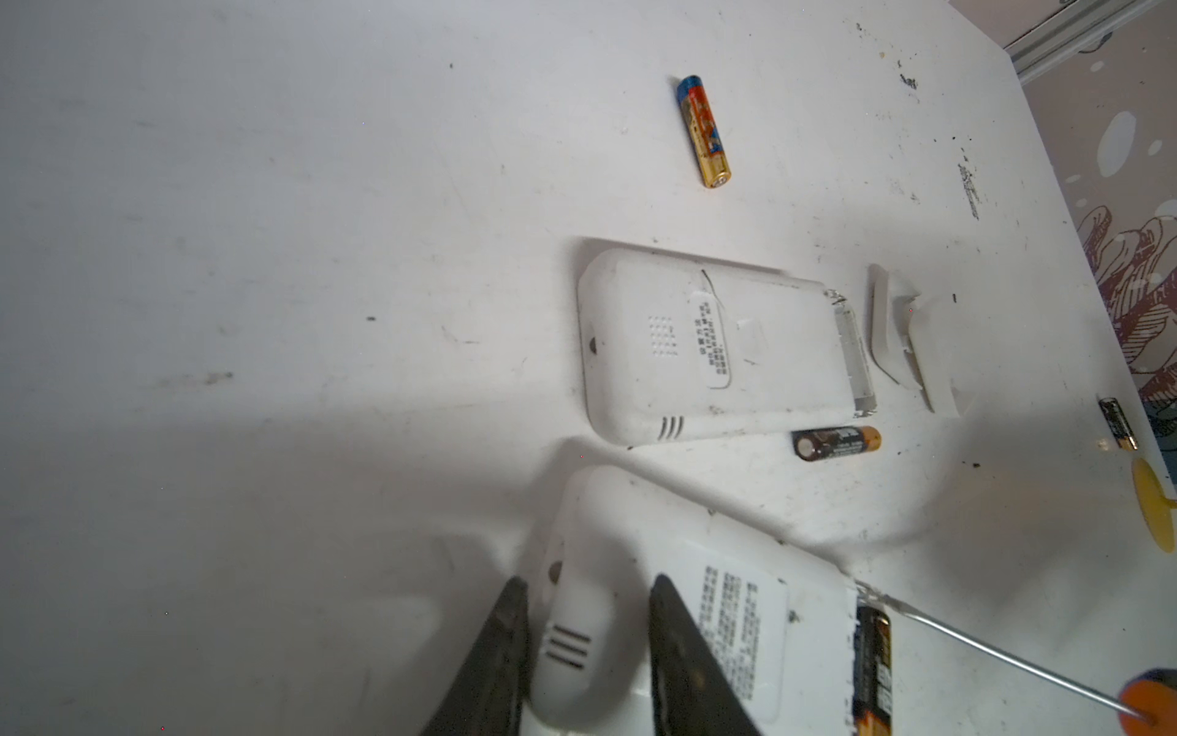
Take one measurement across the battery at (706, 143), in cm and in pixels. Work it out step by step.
Physical span ≈ 4.3 cm
Opposite edges: (685, 78), (720, 185)
Span in the image = √((720 - 685)² + (185 - 78)²) = 113 px
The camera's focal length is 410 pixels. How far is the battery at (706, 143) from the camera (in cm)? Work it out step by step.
Depth = focal length × physical span / span in the image = 410 × 4.3 / 113 = 15.6 cm
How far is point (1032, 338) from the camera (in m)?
0.316
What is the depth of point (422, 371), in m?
0.100
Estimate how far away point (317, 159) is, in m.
0.099
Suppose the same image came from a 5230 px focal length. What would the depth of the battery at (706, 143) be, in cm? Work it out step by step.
Depth = focal length × physical span / span in the image = 5230 × 4.3 / 113 = 199.0 cm
